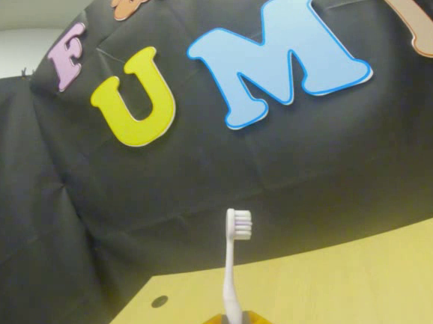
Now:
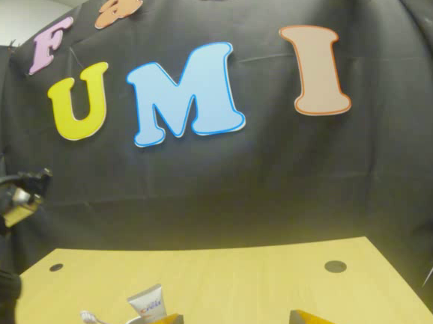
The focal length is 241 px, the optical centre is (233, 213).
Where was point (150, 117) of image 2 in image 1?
[239, 90]
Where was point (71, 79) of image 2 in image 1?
[114, 78]
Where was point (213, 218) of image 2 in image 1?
[360, 199]
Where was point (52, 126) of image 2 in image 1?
[109, 137]
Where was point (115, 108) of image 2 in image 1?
[185, 92]
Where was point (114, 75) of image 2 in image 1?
[168, 57]
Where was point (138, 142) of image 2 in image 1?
[233, 124]
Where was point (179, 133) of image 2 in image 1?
[288, 99]
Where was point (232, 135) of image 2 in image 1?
[360, 89]
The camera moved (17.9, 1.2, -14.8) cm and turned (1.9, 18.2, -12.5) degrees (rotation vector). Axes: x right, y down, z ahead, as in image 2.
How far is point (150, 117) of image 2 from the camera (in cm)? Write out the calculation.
In image 1: (239, 90)
Lens distortion: too large to triangulate
Depth ≈ 65.5 cm
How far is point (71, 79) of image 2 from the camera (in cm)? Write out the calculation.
In image 1: (114, 78)
Lens distortion: too large to triangulate
Depth ≈ 63.5 cm
